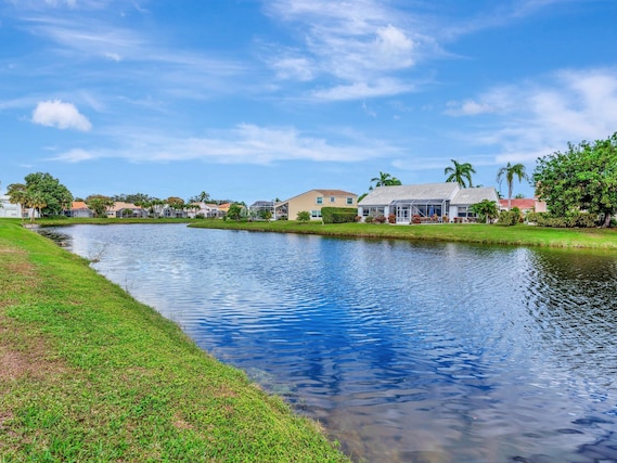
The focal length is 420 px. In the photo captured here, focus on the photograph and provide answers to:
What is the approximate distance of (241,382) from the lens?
336 inches

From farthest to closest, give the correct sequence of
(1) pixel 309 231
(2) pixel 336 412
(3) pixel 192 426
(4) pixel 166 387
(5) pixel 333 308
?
(1) pixel 309 231
(5) pixel 333 308
(2) pixel 336 412
(4) pixel 166 387
(3) pixel 192 426

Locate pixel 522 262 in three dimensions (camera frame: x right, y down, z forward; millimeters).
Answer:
(17389, 2576, 34295)

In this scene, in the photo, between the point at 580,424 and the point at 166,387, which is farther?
the point at 580,424

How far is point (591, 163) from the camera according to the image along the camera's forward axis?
56.5 meters

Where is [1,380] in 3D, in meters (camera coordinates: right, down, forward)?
(-4.96, 2.40, 6.58)

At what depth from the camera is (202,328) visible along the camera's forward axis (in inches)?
563

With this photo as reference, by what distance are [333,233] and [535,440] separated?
6202 cm

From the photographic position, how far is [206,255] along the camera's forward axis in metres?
37.5

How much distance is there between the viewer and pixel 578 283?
24.8 m

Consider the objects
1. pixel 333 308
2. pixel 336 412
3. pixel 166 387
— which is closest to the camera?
pixel 166 387

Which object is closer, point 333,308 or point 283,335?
point 283,335

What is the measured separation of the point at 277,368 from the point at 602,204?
6029 centimetres

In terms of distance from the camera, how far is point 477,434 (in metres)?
7.98

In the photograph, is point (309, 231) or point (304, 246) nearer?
point (304, 246)

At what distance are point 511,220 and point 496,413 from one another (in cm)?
6259

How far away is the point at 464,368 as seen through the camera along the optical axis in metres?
11.3

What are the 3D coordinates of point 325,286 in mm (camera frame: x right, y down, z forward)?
(936, 3032, 22733)

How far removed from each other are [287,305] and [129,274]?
12.5 metres

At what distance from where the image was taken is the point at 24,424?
552 centimetres

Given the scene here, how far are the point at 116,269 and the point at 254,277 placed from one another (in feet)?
31.8

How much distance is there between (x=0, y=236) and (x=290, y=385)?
31.7m

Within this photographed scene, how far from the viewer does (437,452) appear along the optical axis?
7.29 metres
